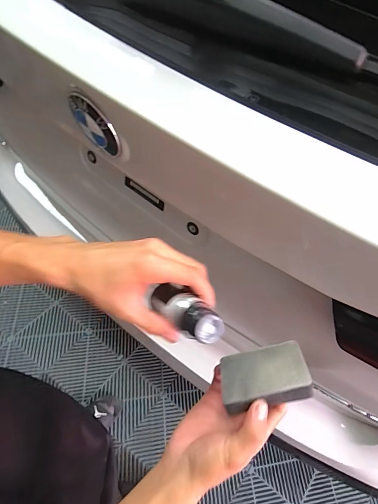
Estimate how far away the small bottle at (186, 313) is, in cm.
29.4
